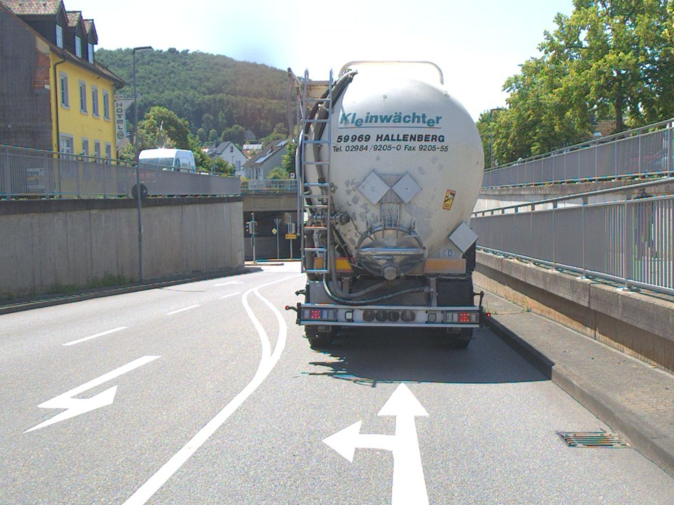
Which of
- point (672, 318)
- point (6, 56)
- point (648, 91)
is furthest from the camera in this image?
point (6, 56)

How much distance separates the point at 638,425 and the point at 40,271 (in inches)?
792

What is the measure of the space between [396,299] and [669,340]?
3.42 meters

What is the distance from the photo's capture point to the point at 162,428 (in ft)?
23.6

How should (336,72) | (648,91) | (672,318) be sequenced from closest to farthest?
(672,318) → (336,72) → (648,91)

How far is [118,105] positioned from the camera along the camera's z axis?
188ft

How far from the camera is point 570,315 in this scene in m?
14.0

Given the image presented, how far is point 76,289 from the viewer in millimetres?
26119

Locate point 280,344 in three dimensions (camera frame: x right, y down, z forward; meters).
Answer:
(-0.88, 1.38, 13.45)

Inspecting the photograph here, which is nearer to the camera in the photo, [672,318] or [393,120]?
[672,318]

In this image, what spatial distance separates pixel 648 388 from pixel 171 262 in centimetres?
3134

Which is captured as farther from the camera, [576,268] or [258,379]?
[576,268]

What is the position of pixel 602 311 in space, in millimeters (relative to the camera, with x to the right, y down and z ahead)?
(3831, 823, 11952)

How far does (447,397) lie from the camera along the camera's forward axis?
864 centimetres

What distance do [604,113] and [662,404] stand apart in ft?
95.0

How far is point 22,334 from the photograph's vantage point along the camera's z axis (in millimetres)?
15021

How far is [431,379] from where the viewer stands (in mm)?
9864

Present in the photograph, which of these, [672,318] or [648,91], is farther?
[648,91]

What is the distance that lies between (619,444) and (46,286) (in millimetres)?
20378

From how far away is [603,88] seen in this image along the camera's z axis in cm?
3306

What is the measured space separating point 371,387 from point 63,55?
134 ft

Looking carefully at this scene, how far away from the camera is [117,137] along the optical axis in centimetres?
5735

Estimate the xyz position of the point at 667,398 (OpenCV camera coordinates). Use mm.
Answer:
(2990, 1257, 7438)
